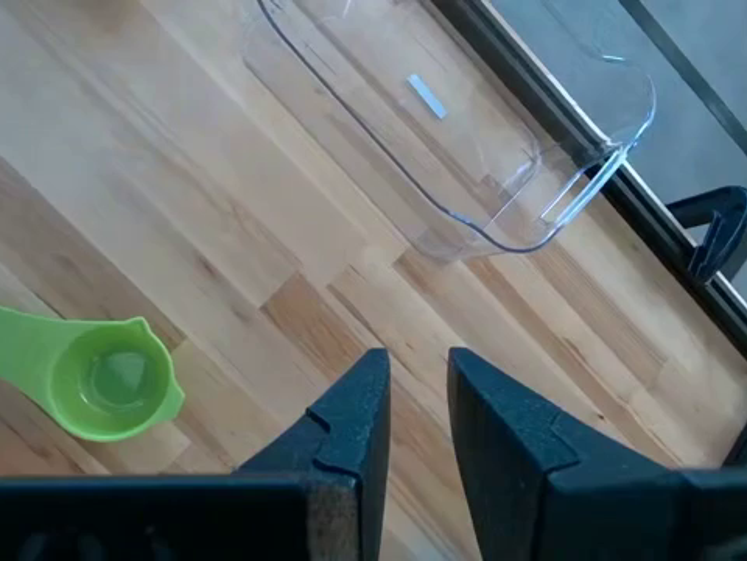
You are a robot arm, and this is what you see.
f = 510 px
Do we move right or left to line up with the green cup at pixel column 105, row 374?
Easy: left.
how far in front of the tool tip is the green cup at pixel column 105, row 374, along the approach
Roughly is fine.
Roughly 0.17 m ahead of the tips.
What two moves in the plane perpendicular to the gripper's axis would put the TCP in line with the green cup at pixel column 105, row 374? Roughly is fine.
It's 0.18 m to the left and 0.11 m down.
